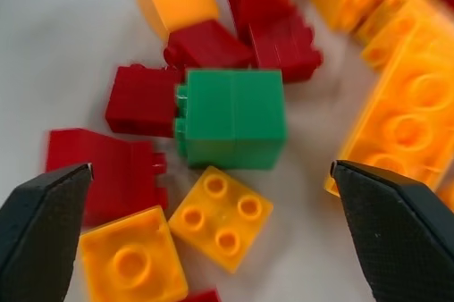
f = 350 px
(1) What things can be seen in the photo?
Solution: Toy building blocks in several colours lie on a pale surface, with two dark gripper fingers at the edges.
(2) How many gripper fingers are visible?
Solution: Two gripper fingers are visible.
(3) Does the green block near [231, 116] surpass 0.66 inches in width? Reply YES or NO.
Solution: YES
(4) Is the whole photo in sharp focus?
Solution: No, the image is somewhat soft, and the blocks on the right side are noticeably blurry.
